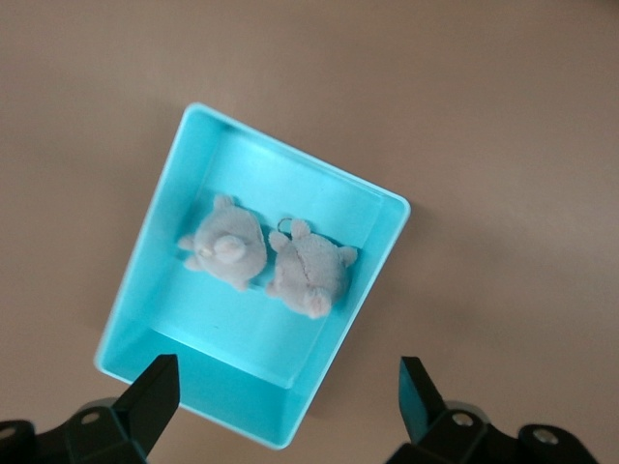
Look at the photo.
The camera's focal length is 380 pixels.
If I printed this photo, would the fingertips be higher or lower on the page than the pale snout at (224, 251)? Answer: Lower.
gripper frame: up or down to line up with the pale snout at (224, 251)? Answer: up
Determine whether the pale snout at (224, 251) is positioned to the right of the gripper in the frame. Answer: No.
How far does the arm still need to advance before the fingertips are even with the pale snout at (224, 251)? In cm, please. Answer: 24.1
